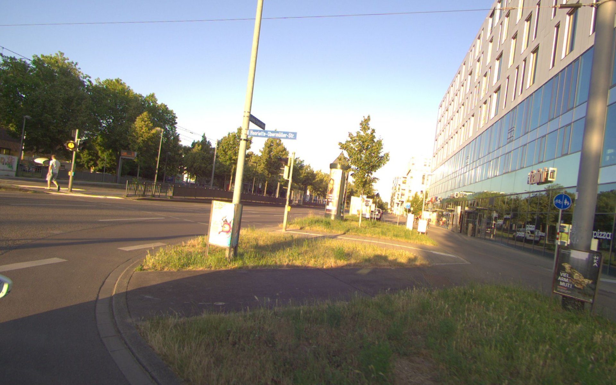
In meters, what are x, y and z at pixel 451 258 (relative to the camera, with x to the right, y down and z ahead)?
(5.01, 1.94, 11.13)

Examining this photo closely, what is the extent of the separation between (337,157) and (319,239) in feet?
48.8

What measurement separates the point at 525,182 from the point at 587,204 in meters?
18.5

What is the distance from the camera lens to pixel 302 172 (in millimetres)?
61057

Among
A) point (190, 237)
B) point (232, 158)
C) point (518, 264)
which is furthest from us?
point (232, 158)

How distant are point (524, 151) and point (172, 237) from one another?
24248 millimetres

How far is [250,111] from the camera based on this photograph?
6.77 m

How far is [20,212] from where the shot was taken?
8.05 meters

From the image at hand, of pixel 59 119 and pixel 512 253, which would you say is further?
pixel 59 119

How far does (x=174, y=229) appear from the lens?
9.67 m

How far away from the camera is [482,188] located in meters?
31.0

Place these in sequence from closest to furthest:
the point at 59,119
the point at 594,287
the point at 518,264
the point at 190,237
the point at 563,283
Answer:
the point at 594,287
the point at 563,283
the point at 190,237
the point at 518,264
the point at 59,119

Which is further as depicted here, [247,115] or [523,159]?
[523,159]

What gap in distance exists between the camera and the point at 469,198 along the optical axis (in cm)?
3581

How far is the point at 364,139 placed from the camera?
19.6m

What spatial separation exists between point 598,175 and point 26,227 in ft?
37.5

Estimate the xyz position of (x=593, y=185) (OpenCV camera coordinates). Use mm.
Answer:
(5336, -274, 5950)

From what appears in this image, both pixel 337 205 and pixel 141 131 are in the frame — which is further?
pixel 141 131

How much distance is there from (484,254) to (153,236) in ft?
46.3

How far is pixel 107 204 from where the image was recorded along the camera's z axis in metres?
12.9

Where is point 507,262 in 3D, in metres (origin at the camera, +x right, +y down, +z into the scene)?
(7.76, 2.32, 12.42)

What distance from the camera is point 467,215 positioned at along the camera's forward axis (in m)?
37.8

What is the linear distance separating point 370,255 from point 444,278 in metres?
2.01
